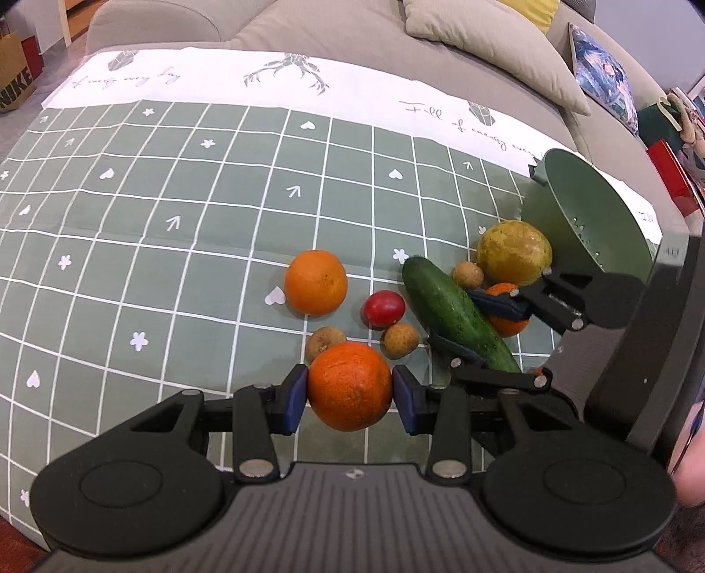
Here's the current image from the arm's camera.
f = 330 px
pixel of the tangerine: (349, 386)
